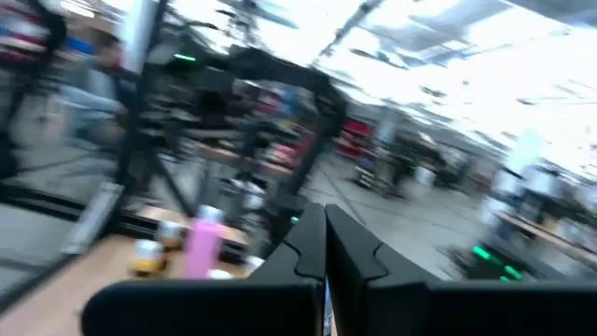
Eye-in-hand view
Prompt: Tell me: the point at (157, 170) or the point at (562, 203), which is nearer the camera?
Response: It looks like the point at (157, 170) is nearer.

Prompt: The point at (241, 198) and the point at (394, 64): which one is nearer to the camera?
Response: The point at (241, 198) is nearer the lens.

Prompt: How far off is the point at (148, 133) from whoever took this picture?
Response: 2.1 feet from the camera.

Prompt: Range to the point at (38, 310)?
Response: It's 1.4 feet away.

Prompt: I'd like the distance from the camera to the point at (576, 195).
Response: Its depth is about 10.4 feet.

